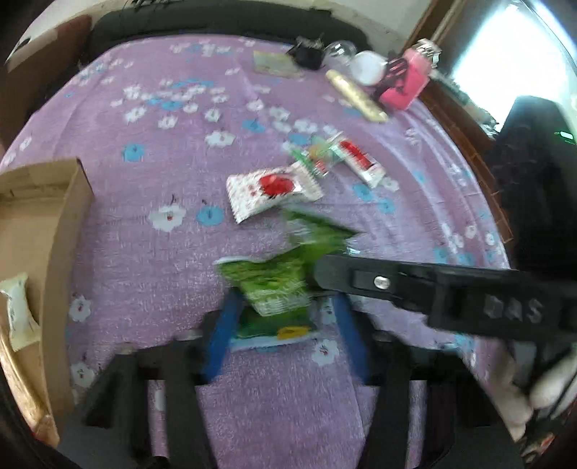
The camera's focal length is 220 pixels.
Point 136,231 is how far from the camera? Round it. Write numbers in words.
five inches
Point 291,173 is how far from the camera? Round it. Write numbers in words.
seven inches
Point 243,203 is how far from the camera? Round it. Write numbers in words.
six inches
